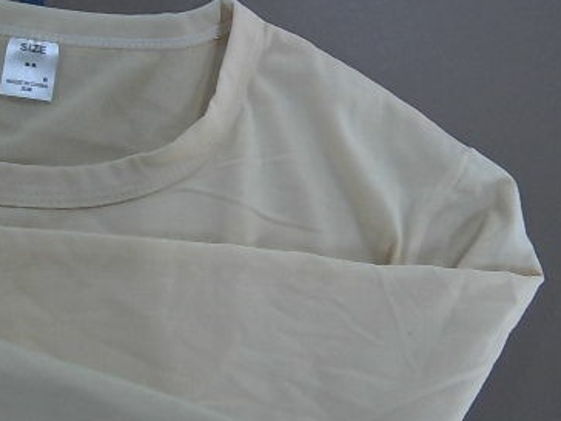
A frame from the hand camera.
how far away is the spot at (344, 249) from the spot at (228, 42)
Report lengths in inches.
4.2 inches

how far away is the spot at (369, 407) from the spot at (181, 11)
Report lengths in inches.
7.7 inches

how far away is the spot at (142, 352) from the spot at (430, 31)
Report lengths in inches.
7.9 inches

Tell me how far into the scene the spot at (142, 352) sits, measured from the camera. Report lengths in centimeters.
30.1 centimeters

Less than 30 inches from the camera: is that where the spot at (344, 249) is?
yes

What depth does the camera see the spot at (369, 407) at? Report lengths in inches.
12.5 inches

